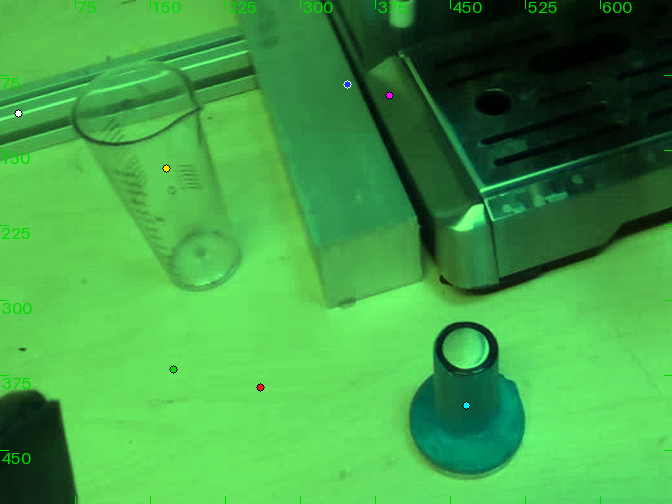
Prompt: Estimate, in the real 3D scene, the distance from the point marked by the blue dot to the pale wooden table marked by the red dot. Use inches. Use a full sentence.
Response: The direct distance between the point marked by the blue dot and the pale wooden table marked by the red dot works out to 6.7 inches.

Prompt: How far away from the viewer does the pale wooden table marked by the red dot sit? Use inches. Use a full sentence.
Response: The scene depth at the pale wooden table marked by the red dot is 14.7 inches.

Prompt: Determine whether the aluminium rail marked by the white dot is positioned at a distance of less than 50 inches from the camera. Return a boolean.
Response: true

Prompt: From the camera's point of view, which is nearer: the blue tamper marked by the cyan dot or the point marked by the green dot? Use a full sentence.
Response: Between the blue tamper marked by the cyan dot and the point marked by the green dot, the one closer to the camera is the blue tamper marked by the cyan dot.

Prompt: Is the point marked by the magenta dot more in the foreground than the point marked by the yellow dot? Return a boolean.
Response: false

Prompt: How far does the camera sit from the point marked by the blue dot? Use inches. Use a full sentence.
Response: The point marked by the blue dot appears at a camera distance of 16.7 inches.

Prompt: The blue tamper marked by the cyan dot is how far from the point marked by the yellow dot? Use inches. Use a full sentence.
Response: The real-world distance between the point marked by the yellow dot and the blue tamper marked by the cyan dot is approximately 6.4 inches.

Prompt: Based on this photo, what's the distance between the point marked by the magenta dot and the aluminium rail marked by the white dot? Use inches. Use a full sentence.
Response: The point marked by the magenta dot and the aluminium rail marked by the white dot are 9.1 inches apart.

